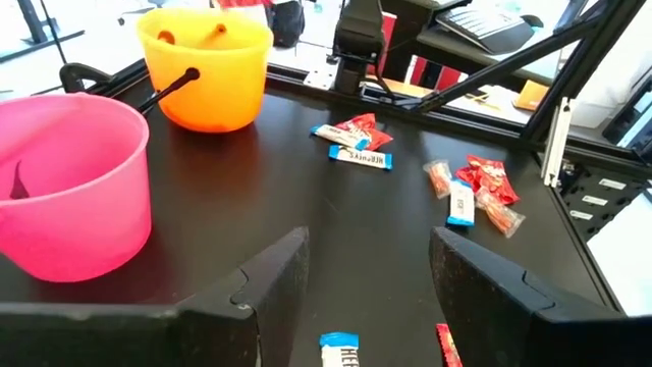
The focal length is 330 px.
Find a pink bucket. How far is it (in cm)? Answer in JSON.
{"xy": [75, 215], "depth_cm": 23.6}
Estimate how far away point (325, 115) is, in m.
0.58
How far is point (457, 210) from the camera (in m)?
0.43
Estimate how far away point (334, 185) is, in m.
0.45
